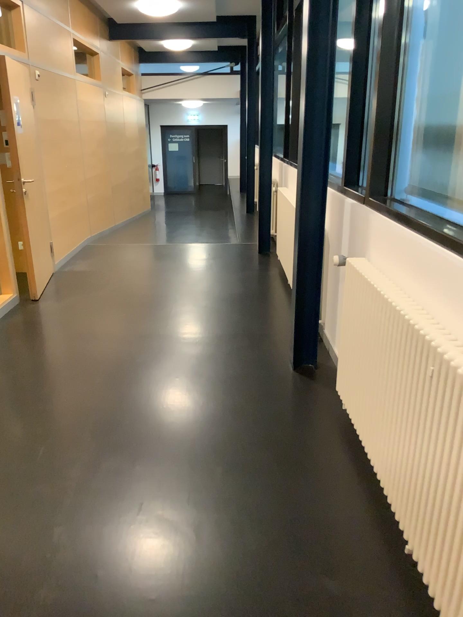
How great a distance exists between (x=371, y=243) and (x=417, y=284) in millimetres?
608

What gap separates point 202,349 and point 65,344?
0.99 metres

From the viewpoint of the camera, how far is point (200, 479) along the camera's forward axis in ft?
7.27

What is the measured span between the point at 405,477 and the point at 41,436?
1.73 meters

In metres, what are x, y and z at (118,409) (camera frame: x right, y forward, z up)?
(-0.61, 2.77, -0.59)

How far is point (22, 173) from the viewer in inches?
169

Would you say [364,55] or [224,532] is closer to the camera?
[224,532]

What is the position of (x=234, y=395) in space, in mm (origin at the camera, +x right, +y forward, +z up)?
(19, 2922, -536)

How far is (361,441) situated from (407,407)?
65 centimetres

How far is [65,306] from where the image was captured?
443cm

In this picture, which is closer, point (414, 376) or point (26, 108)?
point (414, 376)

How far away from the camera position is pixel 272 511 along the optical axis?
203cm

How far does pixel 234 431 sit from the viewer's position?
101 inches

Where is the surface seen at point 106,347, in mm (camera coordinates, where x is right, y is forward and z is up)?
(-869, 3564, -317)

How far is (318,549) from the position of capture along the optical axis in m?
1.84

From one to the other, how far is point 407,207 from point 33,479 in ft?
6.67

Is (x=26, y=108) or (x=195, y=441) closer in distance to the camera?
(x=195, y=441)

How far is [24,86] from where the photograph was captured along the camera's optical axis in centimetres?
445

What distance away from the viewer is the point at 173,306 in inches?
172

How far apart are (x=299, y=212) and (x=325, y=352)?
3.06 feet

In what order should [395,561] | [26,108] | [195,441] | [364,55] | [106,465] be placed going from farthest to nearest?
1. [26,108]
2. [364,55]
3. [195,441]
4. [106,465]
5. [395,561]

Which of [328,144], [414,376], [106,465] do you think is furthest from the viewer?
[328,144]

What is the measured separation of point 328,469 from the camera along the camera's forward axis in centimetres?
226
